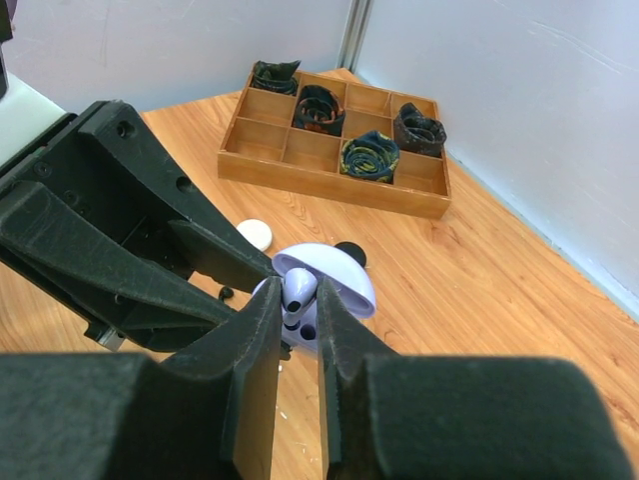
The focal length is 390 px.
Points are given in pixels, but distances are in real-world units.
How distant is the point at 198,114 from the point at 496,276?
54.1 centimetres

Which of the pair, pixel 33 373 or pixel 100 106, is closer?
pixel 33 373

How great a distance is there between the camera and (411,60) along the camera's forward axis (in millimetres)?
743

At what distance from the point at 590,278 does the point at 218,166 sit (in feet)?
1.953

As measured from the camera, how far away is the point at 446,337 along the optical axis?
48.3cm

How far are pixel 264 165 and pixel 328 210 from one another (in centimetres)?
11.5

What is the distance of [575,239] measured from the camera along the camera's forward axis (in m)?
0.616

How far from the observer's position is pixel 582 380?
0.034m

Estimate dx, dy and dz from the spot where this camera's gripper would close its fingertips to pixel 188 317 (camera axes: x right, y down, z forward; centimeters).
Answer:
(-5.1, 1.6, 2.4)

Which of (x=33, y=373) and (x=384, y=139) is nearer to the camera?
(x=33, y=373)

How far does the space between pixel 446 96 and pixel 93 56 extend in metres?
0.585

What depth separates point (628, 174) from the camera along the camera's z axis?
0.526 meters

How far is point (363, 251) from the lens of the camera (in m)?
0.519

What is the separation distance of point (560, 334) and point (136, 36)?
0.739 m

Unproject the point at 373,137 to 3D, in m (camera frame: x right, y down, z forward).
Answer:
(0.088, -0.154, 0.598)

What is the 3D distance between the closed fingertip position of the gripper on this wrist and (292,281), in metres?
0.012

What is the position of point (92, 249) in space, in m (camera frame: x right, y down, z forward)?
(-0.084, 0.005, 0.145)

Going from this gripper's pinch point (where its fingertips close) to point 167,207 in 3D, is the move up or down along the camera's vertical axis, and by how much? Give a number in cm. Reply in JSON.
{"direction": "up", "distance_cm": 3.3}

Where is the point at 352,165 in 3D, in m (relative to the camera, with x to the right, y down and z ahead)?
(0.055, -0.108, 0.584)

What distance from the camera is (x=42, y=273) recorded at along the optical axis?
14.7cm

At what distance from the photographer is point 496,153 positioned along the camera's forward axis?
0.673 metres

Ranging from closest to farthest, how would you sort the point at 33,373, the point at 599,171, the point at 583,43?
the point at 33,373 → the point at 583,43 → the point at 599,171

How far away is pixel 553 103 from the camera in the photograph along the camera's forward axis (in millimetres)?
569

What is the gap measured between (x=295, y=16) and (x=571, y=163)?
1.754ft

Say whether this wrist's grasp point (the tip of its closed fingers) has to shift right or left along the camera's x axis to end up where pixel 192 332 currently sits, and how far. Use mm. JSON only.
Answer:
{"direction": "left", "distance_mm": 55}

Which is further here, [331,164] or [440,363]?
[331,164]

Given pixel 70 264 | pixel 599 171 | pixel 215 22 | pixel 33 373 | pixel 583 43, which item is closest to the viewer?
pixel 33 373
